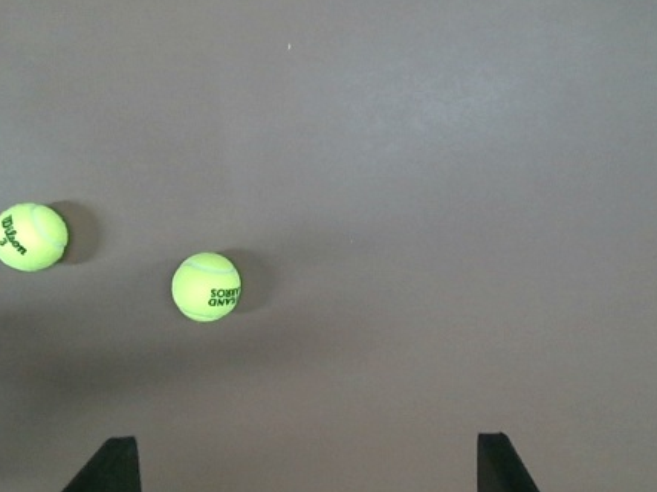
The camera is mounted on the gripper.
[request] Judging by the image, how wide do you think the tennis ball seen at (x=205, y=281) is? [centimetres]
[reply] 6.8 cm
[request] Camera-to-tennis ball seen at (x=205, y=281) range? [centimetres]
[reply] 55.9 cm
